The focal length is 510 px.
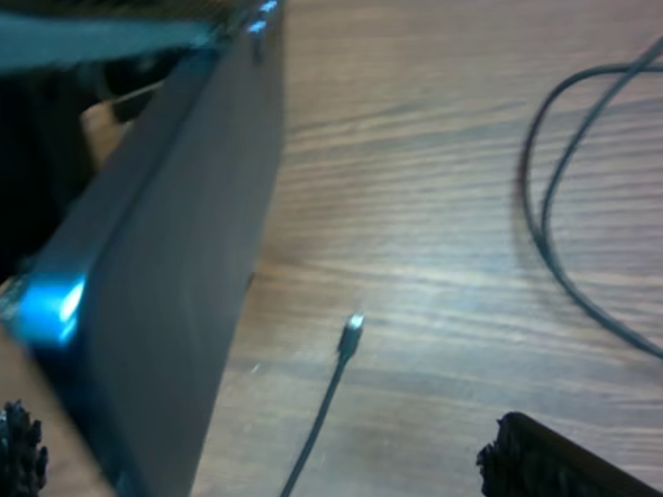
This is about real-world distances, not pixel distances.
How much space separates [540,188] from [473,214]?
46mm

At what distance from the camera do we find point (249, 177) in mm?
128

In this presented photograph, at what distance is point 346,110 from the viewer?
38.6cm

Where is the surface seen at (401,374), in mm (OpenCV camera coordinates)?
(45, 83, 342)

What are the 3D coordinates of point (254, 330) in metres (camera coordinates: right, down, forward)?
(-0.056, 0.059, 0.361)

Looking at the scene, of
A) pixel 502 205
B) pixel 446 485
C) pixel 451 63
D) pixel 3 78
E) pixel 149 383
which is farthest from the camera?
pixel 451 63

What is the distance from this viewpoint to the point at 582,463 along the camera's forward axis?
0.250 feet

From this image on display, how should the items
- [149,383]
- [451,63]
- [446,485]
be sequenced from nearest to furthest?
[149,383] < [446,485] < [451,63]

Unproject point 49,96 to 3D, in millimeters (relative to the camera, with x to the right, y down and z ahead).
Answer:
(-89, -48, 151)

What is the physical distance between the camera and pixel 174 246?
77mm

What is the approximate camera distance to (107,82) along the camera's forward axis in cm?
18.6

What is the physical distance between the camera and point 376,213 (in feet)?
1.203

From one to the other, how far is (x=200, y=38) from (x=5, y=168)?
91 mm

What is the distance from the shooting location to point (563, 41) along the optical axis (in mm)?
374

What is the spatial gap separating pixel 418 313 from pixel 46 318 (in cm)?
31.4

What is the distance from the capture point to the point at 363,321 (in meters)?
0.352

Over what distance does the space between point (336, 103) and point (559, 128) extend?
0.505ft

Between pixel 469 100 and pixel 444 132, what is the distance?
0.029 metres

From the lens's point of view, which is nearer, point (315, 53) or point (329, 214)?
point (329, 214)

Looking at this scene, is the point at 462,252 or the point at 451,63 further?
the point at 451,63

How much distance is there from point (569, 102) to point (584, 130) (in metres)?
0.022

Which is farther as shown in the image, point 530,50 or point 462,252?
point 530,50

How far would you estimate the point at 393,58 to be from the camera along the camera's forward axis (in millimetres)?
390
